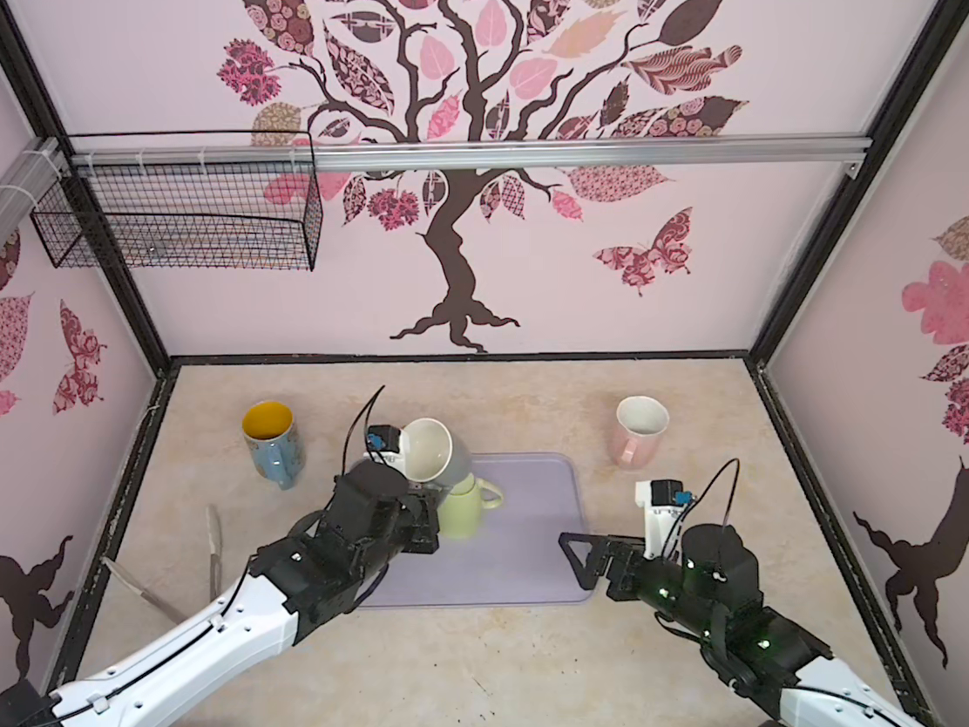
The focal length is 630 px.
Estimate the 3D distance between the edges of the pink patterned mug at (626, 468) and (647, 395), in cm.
12.8
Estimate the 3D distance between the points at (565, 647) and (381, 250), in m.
0.711
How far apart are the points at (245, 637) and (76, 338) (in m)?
0.715
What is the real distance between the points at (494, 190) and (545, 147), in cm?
10.8
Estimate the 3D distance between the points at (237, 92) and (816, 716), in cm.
99.5
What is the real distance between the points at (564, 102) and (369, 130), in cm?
28.6
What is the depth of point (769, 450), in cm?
110.4
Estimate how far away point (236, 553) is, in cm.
98.6
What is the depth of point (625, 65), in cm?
86.5
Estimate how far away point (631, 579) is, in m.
0.722
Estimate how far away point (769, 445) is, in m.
1.106
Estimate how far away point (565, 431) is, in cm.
112.6
